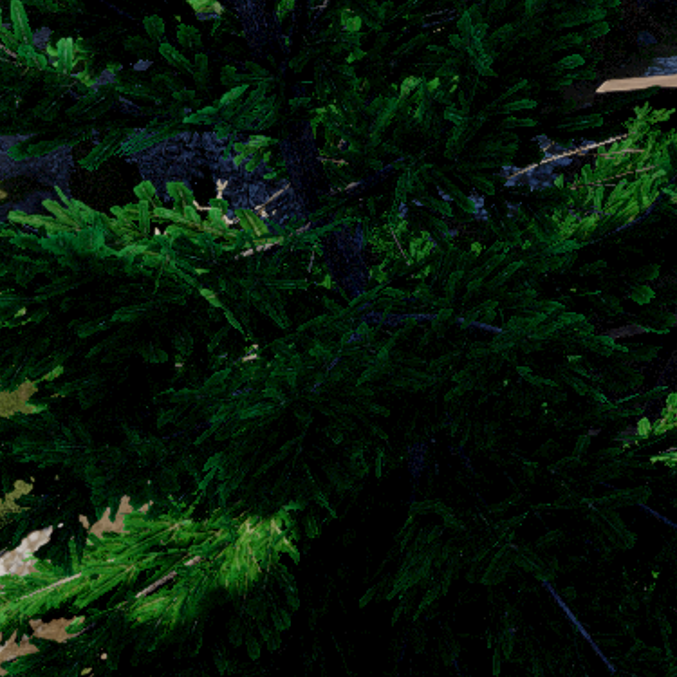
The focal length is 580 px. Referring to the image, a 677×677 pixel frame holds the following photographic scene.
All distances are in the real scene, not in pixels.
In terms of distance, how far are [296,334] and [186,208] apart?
42.3 inches

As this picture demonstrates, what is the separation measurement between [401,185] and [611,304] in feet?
3.76

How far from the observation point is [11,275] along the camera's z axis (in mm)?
1462

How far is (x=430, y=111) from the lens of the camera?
177 centimetres

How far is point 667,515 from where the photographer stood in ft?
6.61

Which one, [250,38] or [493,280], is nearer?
[493,280]

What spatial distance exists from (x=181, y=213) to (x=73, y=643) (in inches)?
72.0

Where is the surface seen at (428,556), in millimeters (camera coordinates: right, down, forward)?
(319, 781, 2131)

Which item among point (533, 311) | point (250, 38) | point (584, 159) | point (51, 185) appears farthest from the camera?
point (51, 185)

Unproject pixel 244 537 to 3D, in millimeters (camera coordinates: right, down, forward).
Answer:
(-446, 925, 2728)

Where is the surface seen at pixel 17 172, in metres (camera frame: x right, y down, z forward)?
(-17.02, -8.81, 29.38)

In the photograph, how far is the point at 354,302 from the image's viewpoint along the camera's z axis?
186cm

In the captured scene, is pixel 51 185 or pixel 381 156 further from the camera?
pixel 51 185

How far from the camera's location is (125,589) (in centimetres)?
249

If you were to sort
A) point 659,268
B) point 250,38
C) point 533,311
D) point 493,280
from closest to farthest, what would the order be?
point 493,280
point 533,311
point 250,38
point 659,268

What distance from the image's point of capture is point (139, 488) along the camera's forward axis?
203cm

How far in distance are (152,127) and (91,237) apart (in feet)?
2.74

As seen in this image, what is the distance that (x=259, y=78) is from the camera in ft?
6.71

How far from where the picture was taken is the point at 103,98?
73.7 inches

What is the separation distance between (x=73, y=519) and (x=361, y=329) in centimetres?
92

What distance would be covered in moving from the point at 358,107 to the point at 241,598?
2055 mm

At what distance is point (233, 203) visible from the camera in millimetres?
16899
